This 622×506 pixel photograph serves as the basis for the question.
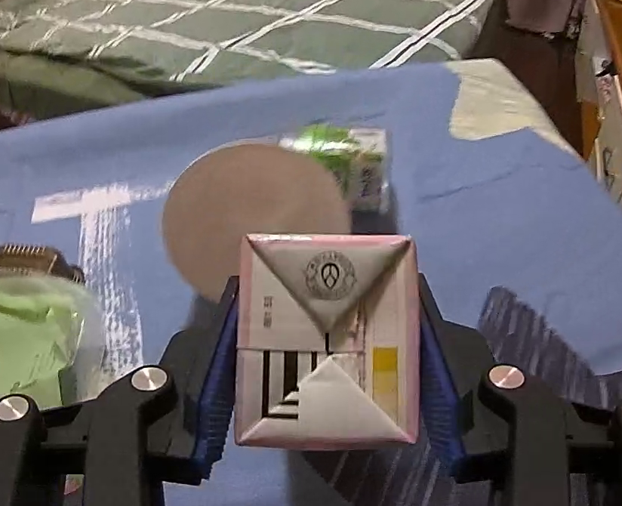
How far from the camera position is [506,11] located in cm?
185.3

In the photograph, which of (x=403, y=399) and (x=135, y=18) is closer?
(x=403, y=399)

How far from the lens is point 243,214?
0.213 meters

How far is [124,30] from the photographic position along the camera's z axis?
107.8 cm

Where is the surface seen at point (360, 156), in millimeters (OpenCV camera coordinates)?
(29, -57, 271)

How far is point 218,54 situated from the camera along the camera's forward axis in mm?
900

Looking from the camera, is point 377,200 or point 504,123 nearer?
point 377,200

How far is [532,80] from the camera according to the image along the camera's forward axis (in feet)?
6.923

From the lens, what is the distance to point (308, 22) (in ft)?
3.384

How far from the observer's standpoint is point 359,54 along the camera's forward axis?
2.879 ft

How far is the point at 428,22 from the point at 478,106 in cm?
78.5

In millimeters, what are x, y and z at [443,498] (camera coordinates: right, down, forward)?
(57, 111, 180)

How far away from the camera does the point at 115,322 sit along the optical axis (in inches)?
9.80

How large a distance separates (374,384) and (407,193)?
0.779 ft

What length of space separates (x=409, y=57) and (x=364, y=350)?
895mm

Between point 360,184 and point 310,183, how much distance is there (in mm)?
75

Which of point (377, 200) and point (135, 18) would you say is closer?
point (377, 200)
